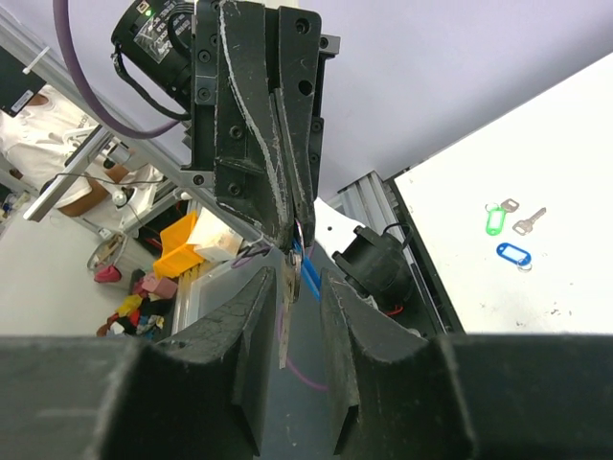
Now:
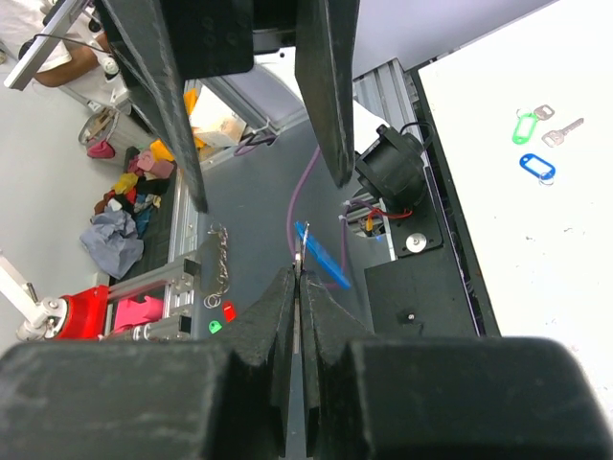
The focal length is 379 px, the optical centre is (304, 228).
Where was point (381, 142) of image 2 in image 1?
[360, 241]
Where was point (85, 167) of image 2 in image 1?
[91, 292]
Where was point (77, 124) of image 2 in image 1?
[87, 251]
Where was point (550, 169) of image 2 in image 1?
[525, 255]
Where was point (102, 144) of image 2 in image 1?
[110, 268]
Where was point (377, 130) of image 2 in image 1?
[354, 231]
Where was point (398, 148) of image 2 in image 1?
[376, 244]
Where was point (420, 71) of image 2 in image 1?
[395, 180]
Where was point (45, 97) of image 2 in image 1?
[59, 228]
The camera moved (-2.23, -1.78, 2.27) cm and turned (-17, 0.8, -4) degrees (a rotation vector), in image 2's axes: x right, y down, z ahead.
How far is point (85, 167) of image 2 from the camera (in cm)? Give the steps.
Match in image 1: (91, 292)
Lens distortion: small
Corrected for the turn = (91, 292) rotated by (17, -0.8, 4) degrees = (84, 163)
Disparity in y = 163 - 167 = -4 px, too small to triangulate
Depth by eye ≈ 249.8 cm
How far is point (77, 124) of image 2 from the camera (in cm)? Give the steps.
Match in image 1: (87, 251)
Lens distortion: small
Corrected for the turn = (87, 251) rotated by (17, -0.8, 4) degrees = (76, 120)
Disparity in y = 120 - 124 = -4 px, too small to triangulate
Depth by eye ≈ 256.0 cm
